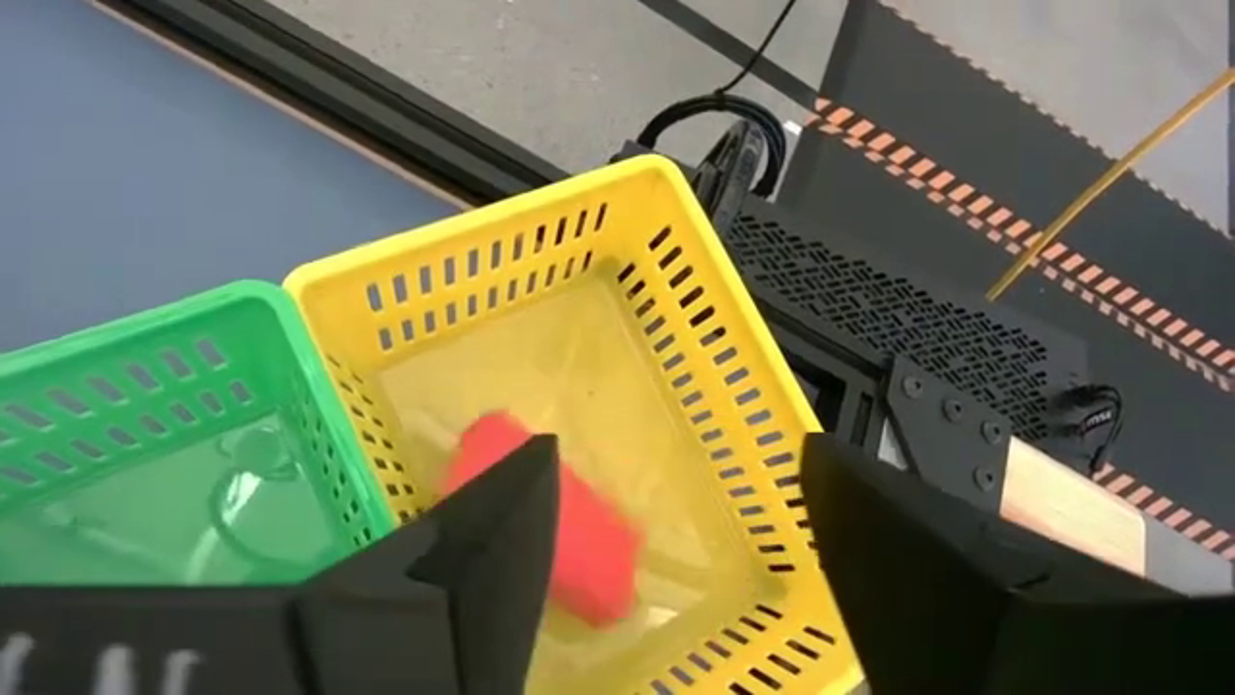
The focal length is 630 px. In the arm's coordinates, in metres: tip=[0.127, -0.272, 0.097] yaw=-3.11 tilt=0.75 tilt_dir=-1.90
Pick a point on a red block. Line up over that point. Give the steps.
Red block: pixel (595, 555)
Where the gripper would land: (556, 506)
Offset right in the picture ≈ 0.009 m
Offset up in the picture ≈ -0.015 m
Picture right, in the arm's axes = (cos(yaw), sin(yaw)) = (cos(-3.11), sin(-3.11)) = (-1.000, -0.032)
Picture up, in the arm's axes = (-sin(yaw), cos(yaw)) = (0.032, -1.000)
Move = offset right * picture right + offset up * picture up = 0.009 * (-1.000, -0.032) + (-0.015) * (0.032, -1.000) = (-0.009, 0.015) m
Target = tip + move = (0.127, -0.272) + (-0.009, 0.015) = (0.118, -0.257) m
Length of the move = sqrt((-0.009)^2 + 0.015^2) = 0.017 m
Lined up already (within 0.02 m)? 0.017 < 0.02, so yes
